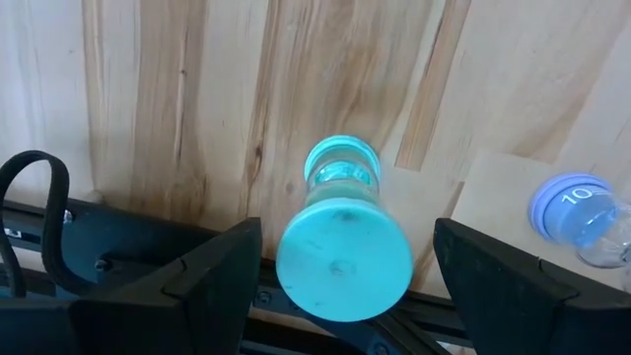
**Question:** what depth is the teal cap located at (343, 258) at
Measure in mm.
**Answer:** 99

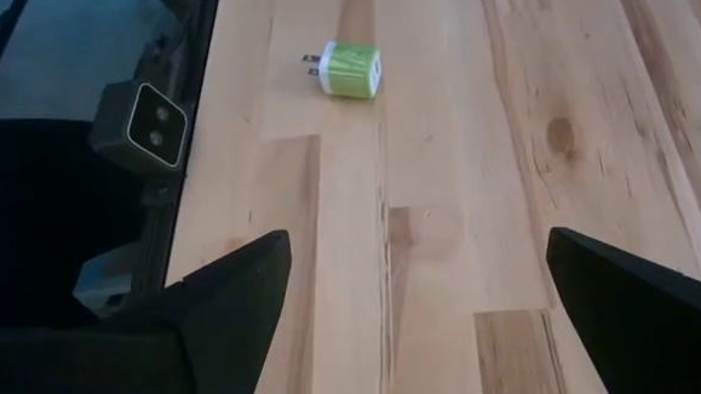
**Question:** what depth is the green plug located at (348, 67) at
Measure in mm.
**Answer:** 252

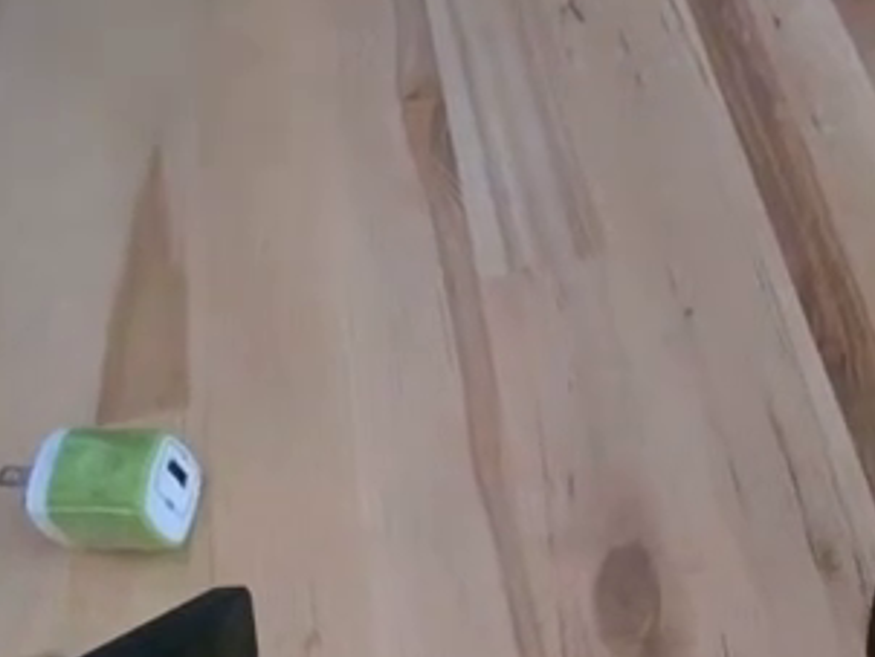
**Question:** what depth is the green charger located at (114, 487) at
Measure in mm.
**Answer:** 246

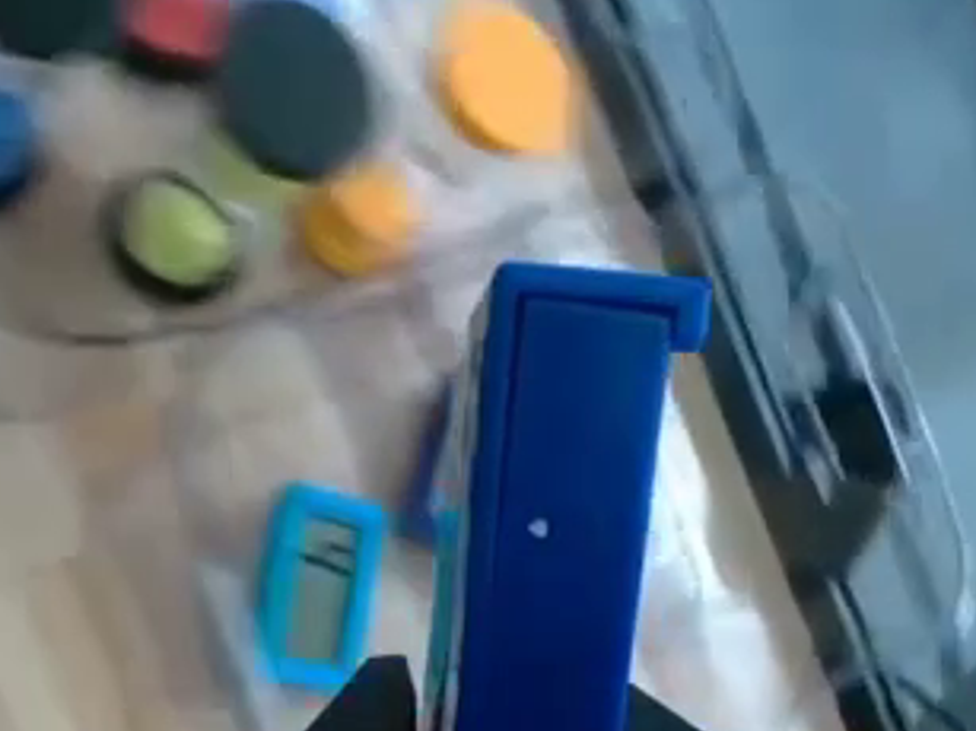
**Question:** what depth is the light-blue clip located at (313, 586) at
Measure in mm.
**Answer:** 330

